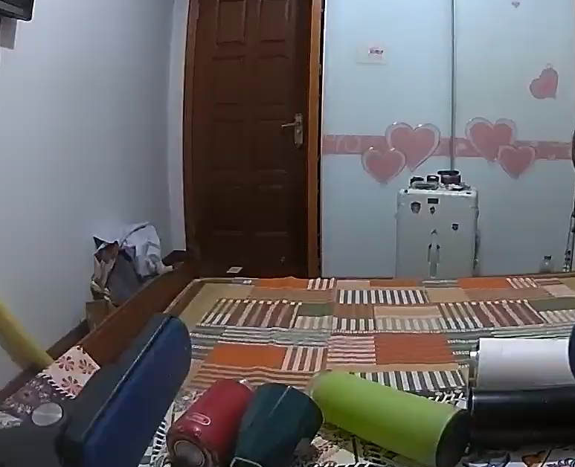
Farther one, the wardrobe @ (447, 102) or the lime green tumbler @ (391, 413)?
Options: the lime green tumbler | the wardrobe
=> the wardrobe
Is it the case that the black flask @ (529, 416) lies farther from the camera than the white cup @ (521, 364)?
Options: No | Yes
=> No
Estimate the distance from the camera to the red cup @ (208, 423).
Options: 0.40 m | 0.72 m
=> 0.40 m
